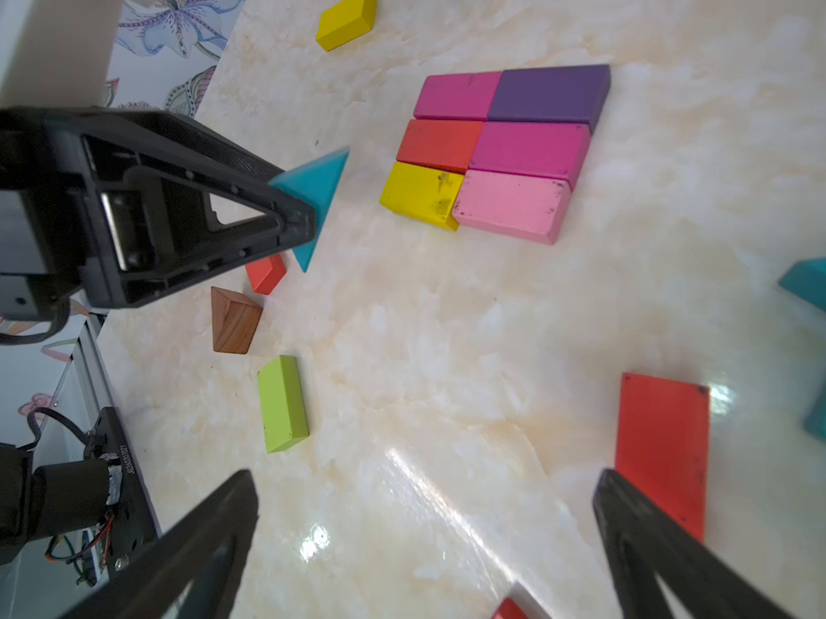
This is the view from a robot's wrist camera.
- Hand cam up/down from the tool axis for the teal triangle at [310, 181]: up
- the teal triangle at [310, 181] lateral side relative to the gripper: left
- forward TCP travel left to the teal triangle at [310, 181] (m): 0.09
